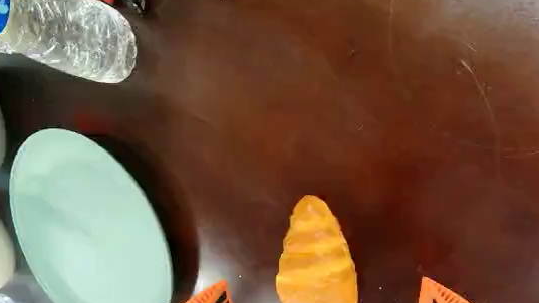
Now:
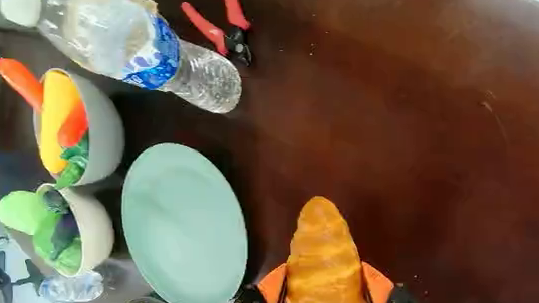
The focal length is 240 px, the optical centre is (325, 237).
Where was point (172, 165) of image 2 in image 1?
[60, 156]
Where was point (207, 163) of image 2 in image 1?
[100, 150]
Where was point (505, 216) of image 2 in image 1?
[487, 210]
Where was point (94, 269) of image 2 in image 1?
[0, 292]
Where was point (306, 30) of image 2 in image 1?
out of view
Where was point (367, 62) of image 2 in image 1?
[302, 2]
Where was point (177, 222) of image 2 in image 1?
[80, 231]
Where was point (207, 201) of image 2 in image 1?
[112, 202]
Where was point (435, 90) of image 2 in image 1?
[395, 42]
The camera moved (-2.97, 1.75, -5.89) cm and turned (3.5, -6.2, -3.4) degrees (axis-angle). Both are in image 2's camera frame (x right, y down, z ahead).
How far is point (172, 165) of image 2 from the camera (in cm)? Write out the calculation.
Match in image 1: (60, 156)
Lens distortion: too large to triangulate
Estimated depth ≈ 33.7 cm
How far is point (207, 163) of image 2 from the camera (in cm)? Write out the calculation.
Match in image 1: (100, 150)
Lens distortion: too large to triangulate
Estimated depth ≈ 30.9 cm
